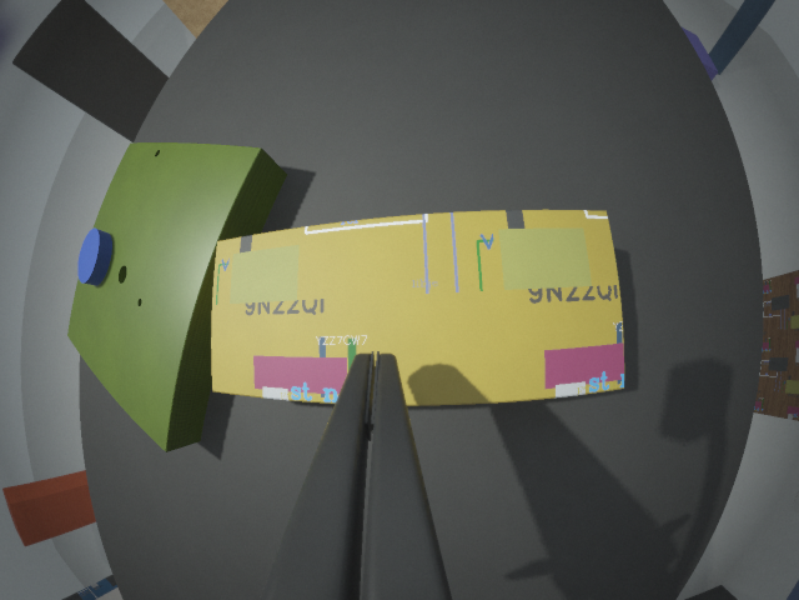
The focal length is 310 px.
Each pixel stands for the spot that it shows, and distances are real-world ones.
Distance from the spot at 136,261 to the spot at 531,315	27 cm
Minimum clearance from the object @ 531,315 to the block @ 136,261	1 cm
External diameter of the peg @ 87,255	5 cm
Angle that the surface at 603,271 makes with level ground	0 degrees
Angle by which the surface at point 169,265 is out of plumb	90 degrees
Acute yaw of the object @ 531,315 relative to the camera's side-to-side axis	1 degree
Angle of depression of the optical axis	78 degrees
